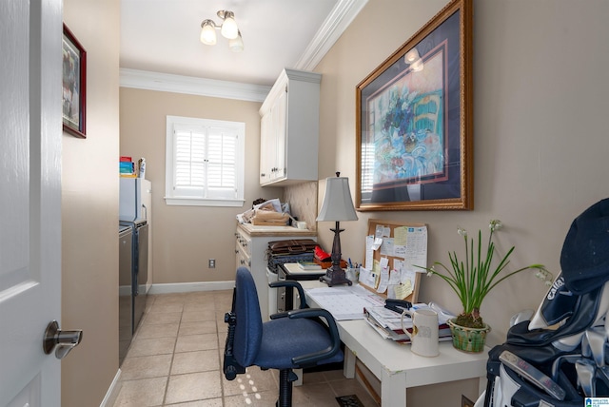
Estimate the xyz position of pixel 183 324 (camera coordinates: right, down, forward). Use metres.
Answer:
(-1.22, 1.22, 3.10)

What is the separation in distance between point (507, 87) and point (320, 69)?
2.21 meters

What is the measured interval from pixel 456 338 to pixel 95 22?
2.19 meters

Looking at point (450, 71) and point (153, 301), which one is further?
point (153, 301)

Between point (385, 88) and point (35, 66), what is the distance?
5.38 ft

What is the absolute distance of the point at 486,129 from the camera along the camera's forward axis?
3.94 ft

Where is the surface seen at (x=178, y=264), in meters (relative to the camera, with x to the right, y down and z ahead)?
(-1.70, 0.83, 4.13)

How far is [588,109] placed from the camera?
0.87 meters

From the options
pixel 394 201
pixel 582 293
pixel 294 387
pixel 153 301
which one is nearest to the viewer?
pixel 582 293

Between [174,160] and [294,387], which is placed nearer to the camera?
[294,387]

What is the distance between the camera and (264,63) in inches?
139

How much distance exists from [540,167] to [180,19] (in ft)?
9.62

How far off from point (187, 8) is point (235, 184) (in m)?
2.25

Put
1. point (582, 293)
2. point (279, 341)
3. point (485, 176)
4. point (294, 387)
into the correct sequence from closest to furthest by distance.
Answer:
point (582, 293) < point (485, 176) < point (279, 341) < point (294, 387)

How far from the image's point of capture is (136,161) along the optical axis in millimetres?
3920

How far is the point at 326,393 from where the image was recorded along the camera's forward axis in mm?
2021

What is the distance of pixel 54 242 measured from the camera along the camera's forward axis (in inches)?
28.7

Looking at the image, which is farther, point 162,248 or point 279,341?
point 162,248

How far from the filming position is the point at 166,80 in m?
3.96

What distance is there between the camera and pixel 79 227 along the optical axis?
55.3 inches

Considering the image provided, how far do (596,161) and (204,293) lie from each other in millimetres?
4147

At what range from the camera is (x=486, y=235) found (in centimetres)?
120

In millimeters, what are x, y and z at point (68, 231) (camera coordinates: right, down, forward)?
(-994, 118, 1290)
